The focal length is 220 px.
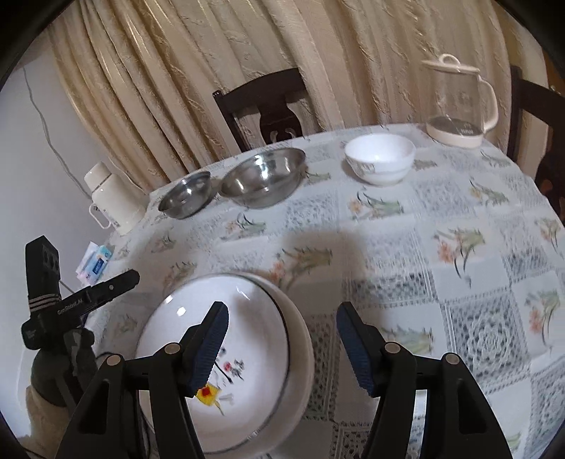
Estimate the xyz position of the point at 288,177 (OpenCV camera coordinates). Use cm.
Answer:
(0.6, -10.7, 31.5)

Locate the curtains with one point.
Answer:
[247,53]

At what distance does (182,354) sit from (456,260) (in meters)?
0.259

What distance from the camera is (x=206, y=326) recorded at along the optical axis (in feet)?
0.297

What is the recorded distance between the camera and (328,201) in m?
0.322

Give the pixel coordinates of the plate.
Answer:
(222, 355)

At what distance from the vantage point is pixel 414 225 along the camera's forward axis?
238 millimetres

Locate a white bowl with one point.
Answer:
(380, 159)

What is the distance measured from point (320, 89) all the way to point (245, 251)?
0.566 meters

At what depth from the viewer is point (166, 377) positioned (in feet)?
0.184

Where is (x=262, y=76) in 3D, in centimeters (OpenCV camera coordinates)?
(-7.8, -61.5, 59.7)

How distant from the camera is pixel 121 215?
528mm

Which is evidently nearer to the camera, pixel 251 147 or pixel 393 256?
pixel 393 256

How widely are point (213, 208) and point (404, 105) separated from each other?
0.774m

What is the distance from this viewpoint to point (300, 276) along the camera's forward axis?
0.248 metres

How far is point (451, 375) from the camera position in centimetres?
5.0

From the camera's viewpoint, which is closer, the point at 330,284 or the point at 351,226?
the point at 330,284

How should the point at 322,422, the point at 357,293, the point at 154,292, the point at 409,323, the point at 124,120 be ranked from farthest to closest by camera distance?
1. the point at 124,120
2. the point at 154,292
3. the point at 357,293
4. the point at 409,323
5. the point at 322,422

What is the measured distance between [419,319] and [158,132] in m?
1.075

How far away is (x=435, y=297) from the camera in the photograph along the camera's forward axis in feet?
0.568

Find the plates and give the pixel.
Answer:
(247, 328)
